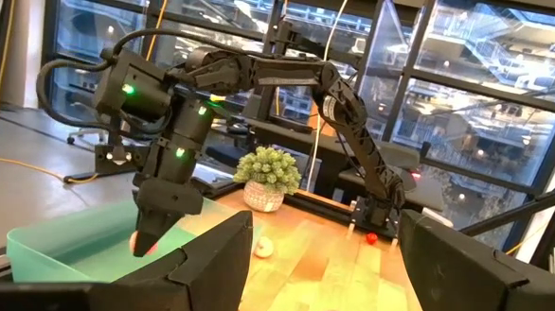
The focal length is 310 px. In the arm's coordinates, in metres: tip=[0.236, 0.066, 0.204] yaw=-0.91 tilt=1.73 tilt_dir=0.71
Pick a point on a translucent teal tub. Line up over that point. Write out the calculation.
Translucent teal tub: at (70, 249)
Spot straight below the gripper: below the image
Gap right in the image ≈ -0.244 m
Gap up in the image ≈ 0.242 m
Image right, in the arm's axes = (cos(yaw), sin(yaw)) = (cos(-0.91), sin(-0.91)) = (0.614, -0.790)
Image up, in the arm's axes = (-sin(yaw), cos(yaw)) = (0.790, 0.614)
Move = gap right · image right + gap up · image up = -0.244 · (0.614, -0.790) + 0.242 · (0.790, 0.614) = (0.041, 0.341) m
Goal = tip + move = (0.236, 0.066) + (0.041, 0.341) = (0.277, 0.407) m
Length of the move = √(0.041² + 0.341²) = 0.343 m
Already lined up (within 0.02 m)? 0.343 ≥ 0.02, so no
